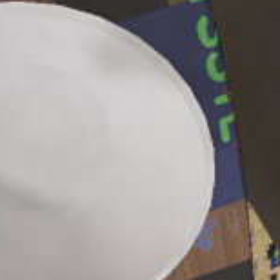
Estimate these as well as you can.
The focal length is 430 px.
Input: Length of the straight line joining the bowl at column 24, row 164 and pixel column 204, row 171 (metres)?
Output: 0.075
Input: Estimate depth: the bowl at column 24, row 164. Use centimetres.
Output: 16.9
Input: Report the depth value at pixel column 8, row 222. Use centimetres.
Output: 17.6
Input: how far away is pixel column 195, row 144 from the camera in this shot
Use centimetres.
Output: 13.7
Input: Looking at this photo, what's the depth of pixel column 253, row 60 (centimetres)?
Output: 82.3
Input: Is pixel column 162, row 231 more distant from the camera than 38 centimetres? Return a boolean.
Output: false
